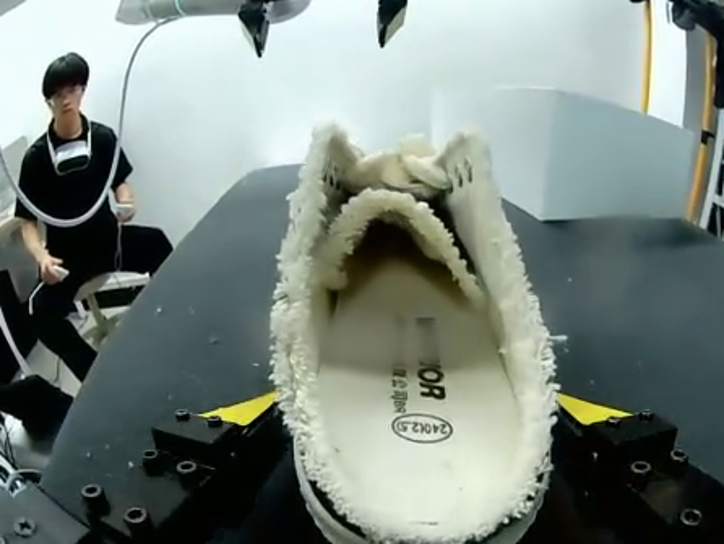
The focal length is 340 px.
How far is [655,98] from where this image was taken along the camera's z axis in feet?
3.919

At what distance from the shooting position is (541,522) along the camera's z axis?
0.252 ft

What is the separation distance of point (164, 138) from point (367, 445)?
163.6 cm

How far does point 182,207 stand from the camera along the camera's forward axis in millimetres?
1452

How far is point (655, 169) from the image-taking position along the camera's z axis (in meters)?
0.299

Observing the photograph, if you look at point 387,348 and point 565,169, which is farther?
point 565,169

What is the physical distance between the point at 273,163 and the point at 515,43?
1204 millimetres

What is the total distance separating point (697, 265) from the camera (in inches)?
8.46

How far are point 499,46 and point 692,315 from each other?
1.514m

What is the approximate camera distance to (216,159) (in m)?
1.354

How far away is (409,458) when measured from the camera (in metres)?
0.077

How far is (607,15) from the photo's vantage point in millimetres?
1012

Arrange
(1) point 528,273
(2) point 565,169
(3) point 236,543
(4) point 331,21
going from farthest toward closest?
(4) point 331,21
(2) point 565,169
(1) point 528,273
(3) point 236,543

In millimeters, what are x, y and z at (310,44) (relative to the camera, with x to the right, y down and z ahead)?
(-242, -903, 1149)

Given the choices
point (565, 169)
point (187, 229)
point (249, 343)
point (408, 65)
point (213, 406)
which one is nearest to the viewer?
point (213, 406)

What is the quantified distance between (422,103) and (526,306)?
1.466 metres

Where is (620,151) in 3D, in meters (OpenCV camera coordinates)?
(0.282, -0.139, 0.285)

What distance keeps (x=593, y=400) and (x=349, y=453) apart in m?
0.111

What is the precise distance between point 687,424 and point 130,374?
279 millimetres

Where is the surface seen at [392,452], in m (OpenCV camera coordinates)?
(0.006, 0.046, 0.079)

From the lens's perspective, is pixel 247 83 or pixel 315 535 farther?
pixel 247 83

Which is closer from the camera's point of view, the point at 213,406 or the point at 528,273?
the point at 213,406

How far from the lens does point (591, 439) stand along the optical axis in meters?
0.062
